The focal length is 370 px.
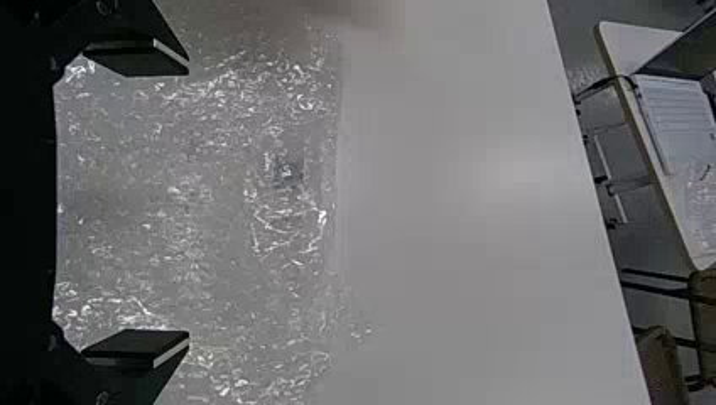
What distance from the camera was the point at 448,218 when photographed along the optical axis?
339 mm

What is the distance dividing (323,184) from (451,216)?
0.498ft

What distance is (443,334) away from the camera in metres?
0.307

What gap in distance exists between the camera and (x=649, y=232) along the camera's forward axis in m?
2.078

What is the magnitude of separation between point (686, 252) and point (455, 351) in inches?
30.28

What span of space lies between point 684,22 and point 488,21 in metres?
4.168

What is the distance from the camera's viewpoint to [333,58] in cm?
25.8

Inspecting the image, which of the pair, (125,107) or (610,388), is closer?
(125,107)

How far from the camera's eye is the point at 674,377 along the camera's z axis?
1160 millimetres

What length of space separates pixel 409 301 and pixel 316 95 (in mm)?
176

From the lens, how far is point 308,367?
223 mm

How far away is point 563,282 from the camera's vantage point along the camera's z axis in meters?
0.390

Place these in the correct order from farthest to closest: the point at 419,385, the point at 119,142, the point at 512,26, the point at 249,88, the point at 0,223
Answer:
the point at 512,26 → the point at 419,385 → the point at 249,88 → the point at 119,142 → the point at 0,223

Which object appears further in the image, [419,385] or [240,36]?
[419,385]

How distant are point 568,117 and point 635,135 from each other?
19.51 inches

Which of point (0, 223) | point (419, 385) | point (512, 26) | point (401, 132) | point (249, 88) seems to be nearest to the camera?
point (0, 223)

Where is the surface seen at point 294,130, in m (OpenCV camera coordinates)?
(-0.045, -0.045, 0.237)

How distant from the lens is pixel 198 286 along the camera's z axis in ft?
0.671

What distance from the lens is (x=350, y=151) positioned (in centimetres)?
30.7

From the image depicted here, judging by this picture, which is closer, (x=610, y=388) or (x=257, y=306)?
(x=257, y=306)

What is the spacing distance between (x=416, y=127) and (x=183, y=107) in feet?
0.672

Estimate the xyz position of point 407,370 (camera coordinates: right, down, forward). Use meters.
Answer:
(0.034, 0.132, 0.284)

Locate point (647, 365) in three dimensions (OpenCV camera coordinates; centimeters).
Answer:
(88.5, 51.4, 113.4)
